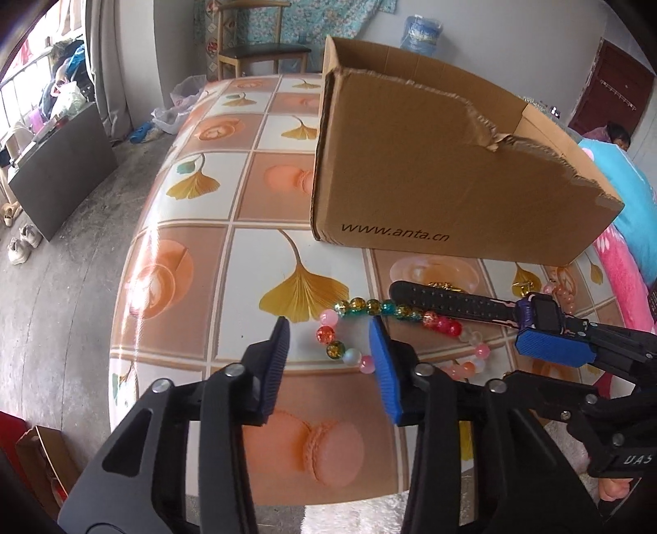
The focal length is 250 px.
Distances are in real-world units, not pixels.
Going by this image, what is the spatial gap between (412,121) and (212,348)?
152 mm

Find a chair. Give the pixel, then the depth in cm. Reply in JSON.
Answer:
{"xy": [263, 49], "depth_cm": 88.0}

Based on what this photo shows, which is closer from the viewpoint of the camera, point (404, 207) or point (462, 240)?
point (404, 207)

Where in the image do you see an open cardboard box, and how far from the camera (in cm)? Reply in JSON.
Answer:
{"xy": [443, 172], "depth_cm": 11.8}

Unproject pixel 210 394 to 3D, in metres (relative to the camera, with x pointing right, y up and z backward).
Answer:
(-0.037, -0.041, -0.064)

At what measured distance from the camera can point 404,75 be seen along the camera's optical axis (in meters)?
0.241

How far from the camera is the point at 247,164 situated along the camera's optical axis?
0.707 ft

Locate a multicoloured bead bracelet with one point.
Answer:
(373, 306)

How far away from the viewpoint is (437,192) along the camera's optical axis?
0.131 metres

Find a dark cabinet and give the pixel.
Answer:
[61,172]

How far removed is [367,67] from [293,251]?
0.804 ft

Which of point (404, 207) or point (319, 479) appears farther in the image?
point (404, 207)

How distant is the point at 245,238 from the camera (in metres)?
0.169

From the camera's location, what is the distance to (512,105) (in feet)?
0.790

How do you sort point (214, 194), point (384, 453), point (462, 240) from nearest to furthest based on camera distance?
point (384, 453), point (462, 240), point (214, 194)

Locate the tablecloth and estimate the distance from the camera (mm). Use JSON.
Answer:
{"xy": [197, 263], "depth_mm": 152}

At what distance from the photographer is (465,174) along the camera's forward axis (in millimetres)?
117

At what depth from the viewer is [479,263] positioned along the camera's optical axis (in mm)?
186

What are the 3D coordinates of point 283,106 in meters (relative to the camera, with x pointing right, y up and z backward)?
(-0.067, 0.221, -0.304)

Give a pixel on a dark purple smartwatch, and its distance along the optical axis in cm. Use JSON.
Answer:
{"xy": [455, 306], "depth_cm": 15.5}

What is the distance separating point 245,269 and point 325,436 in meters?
0.111

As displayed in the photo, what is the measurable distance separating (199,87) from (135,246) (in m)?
1.569

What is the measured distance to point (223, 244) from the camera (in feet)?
0.536
